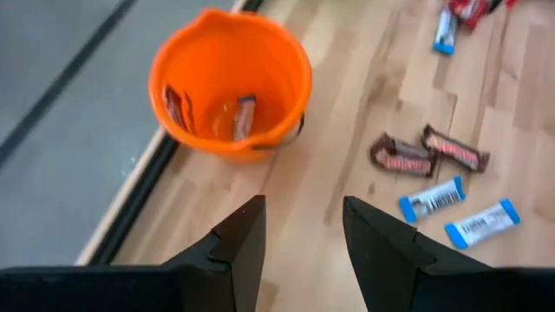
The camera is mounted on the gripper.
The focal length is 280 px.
Q: Are the gripper fingertips closer than 70 centimetres to the orange basket seen at column 231, row 57?
A: yes
